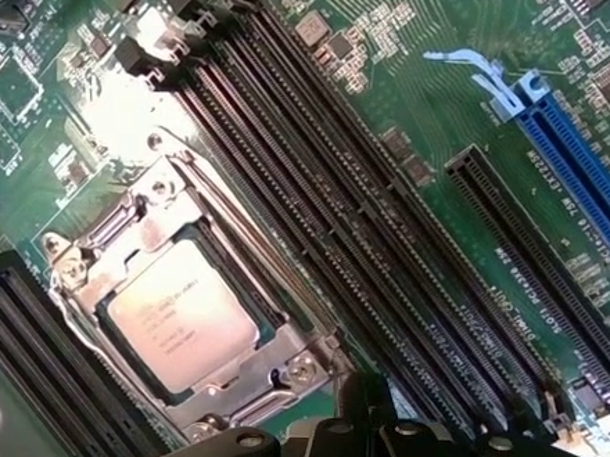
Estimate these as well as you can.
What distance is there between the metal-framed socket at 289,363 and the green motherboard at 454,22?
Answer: 10.4 centimeters.
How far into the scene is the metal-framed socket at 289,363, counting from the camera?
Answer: 16.2 centimeters.
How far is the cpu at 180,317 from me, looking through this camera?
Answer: 16.8 centimeters.
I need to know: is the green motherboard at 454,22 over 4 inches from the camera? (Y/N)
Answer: Y.
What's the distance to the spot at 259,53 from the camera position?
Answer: 14.8 centimeters.
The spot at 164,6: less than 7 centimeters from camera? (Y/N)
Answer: N.
